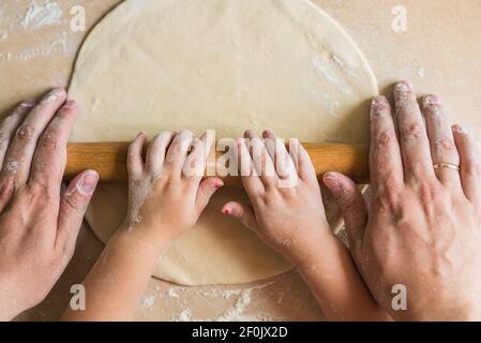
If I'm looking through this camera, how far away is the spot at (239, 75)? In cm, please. 72.4 cm.
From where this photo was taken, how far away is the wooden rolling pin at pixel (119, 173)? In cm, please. 69.5 cm.
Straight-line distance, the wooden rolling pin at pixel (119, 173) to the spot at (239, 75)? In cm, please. 15.3 cm.
